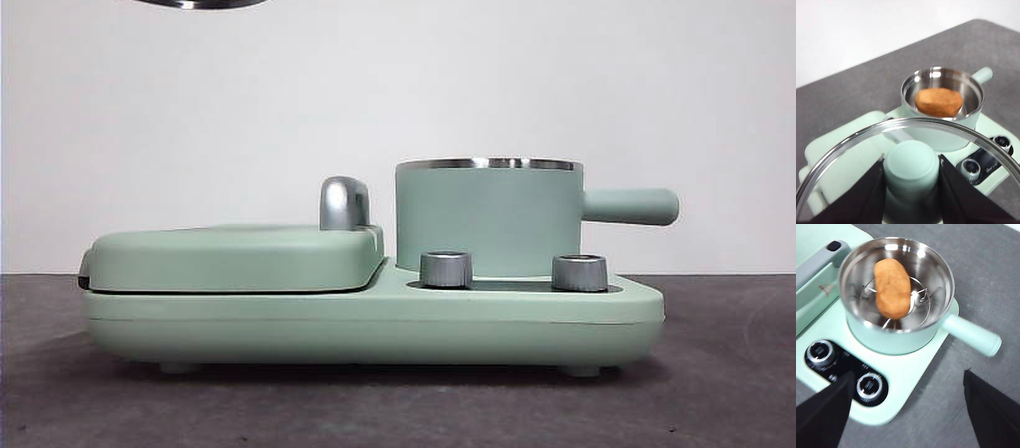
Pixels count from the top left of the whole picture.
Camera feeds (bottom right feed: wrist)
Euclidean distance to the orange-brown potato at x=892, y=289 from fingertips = 8 inches
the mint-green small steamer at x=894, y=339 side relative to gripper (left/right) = left
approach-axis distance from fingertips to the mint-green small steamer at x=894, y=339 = 7 inches
